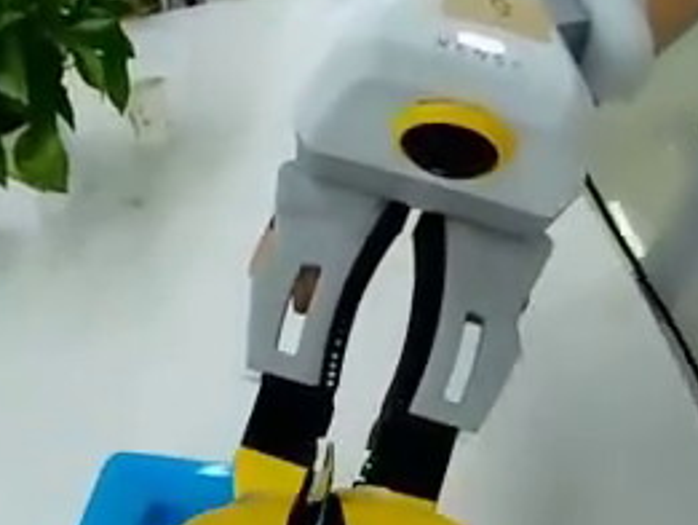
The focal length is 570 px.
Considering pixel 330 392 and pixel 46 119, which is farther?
pixel 46 119

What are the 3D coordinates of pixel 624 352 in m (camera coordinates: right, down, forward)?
(0.196, 0.065, 0.363)

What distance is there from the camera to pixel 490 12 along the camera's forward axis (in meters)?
0.11

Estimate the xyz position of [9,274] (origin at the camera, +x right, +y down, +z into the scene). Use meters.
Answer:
(-0.357, 0.016, 0.517)

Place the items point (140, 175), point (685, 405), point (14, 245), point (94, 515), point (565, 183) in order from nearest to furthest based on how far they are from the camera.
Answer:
point (565, 183), point (94, 515), point (685, 405), point (14, 245), point (140, 175)

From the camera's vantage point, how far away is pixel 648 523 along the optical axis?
261 millimetres

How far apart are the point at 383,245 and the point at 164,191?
500mm

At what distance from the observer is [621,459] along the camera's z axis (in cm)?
29.8

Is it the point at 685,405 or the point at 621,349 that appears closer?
the point at 685,405

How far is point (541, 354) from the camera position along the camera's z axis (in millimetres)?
373

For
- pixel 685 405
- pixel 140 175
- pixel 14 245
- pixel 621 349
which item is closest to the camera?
pixel 685 405

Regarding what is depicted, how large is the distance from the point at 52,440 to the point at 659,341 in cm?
44.1

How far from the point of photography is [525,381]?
357 millimetres

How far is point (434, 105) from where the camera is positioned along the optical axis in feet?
0.37

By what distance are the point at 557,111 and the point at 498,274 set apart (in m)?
0.06

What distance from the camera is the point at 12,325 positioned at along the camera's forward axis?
17.77 inches

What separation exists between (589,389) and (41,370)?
41.4 cm

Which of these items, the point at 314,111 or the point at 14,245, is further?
the point at 14,245

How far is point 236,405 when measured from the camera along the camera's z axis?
1.209 feet

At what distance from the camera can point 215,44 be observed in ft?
3.67

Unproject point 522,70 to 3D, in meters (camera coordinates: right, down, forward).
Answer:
(0.036, -0.039, 0.107)

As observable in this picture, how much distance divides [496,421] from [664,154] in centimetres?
211.1

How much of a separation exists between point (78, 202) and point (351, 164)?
57.6cm
